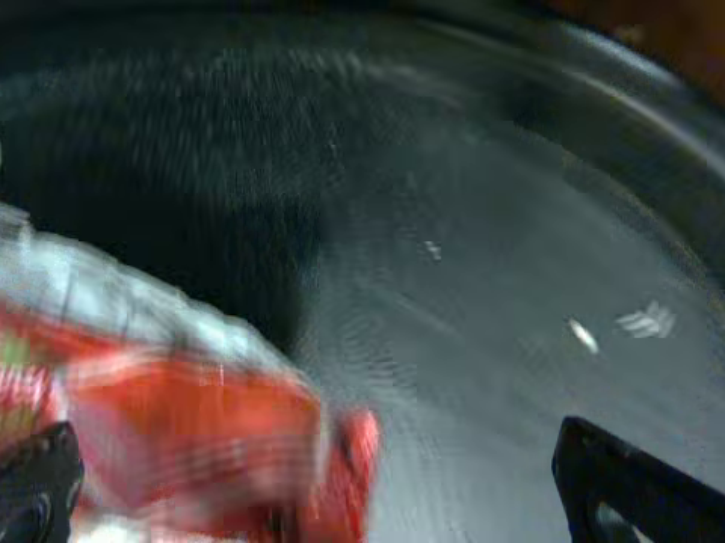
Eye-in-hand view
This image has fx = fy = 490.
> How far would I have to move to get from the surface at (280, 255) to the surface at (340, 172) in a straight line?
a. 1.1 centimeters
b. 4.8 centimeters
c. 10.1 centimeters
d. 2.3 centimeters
d. 2.3 centimeters
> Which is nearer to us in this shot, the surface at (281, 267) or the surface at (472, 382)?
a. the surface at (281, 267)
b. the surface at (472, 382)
a. the surface at (281, 267)
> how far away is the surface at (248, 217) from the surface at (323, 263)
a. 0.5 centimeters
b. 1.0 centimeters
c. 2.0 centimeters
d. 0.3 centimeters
c. 2.0 centimeters
